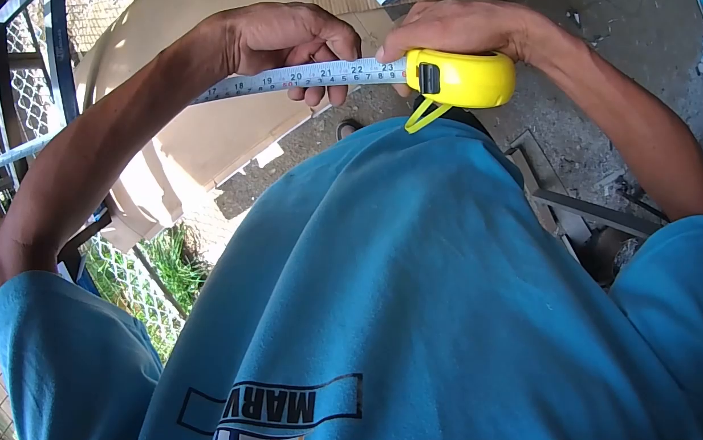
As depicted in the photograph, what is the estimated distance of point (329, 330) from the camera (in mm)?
207

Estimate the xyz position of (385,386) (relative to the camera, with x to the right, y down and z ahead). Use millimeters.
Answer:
(17, 86, 167)

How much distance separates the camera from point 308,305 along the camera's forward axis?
0.22 m

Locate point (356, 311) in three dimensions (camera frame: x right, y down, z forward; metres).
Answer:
(0.003, 0.057, 0.213)

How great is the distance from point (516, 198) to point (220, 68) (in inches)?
12.74

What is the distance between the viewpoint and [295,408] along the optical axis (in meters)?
0.16

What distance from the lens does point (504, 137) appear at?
1235mm

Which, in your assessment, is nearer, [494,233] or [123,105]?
[123,105]

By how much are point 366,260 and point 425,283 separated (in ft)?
0.15

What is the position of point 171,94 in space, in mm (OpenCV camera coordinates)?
(-133, -92, 221)

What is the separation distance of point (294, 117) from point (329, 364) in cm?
46.6

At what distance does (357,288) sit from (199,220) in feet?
4.62

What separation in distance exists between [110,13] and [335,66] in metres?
1.53

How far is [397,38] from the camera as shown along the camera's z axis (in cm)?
23.4

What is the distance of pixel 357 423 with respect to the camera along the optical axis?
0.15 m

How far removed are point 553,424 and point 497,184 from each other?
0.29 metres

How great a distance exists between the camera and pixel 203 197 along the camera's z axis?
1432mm

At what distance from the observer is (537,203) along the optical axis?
1.23m

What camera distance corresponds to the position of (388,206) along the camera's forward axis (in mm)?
313
